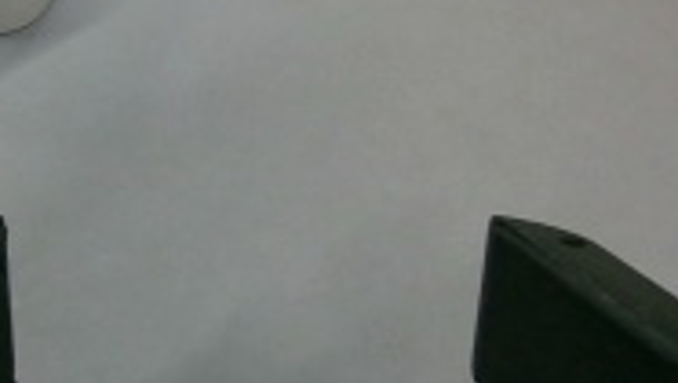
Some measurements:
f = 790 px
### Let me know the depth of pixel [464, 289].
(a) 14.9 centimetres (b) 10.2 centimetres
(a) 14.9 centimetres

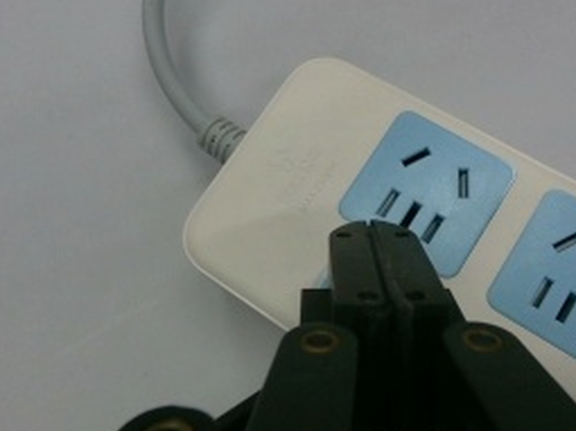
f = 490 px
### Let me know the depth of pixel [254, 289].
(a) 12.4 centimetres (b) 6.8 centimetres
(a) 12.4 centimetres

